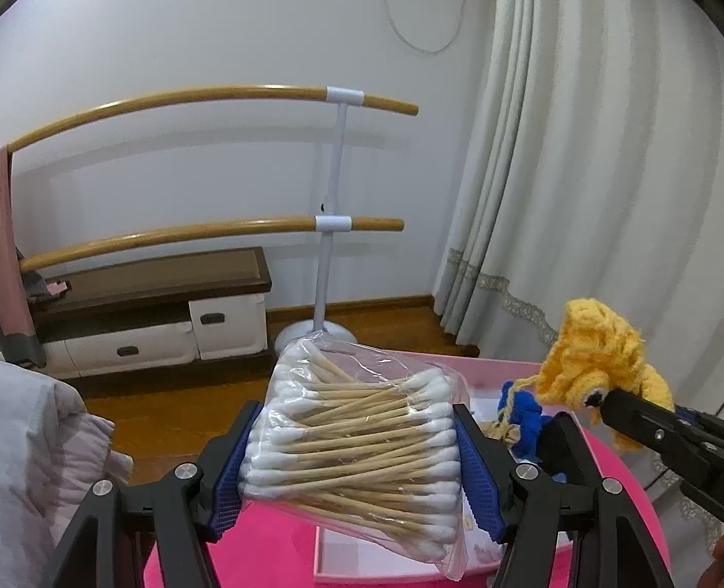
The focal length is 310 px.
Input: What is the Euclidean distance between the pink box at (405, 574) and pixel (527, 292), in m? Tell me briefly.
Output: approx 1.24 m
Input: Give a pixel on the low cabinet, and its distance along the optical axis in m.
Output: (150, 317), 1.06 m
Input: Pixel (284, 303) is how far from the camera, in m? Answer in a sentence.
Output: I'd say 1.62 m.
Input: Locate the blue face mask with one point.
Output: I don't see a blue face mask.
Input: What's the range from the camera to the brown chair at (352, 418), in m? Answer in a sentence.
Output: I can't tell, because I don't see any brown chair.
